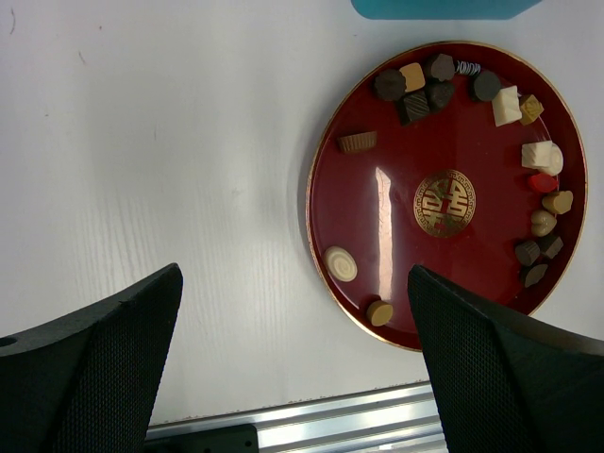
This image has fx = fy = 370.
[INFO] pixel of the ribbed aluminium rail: (329, 419)
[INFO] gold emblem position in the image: (445, 202)
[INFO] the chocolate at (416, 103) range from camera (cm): 34.2
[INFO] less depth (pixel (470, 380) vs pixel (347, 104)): pixel (470, 380)
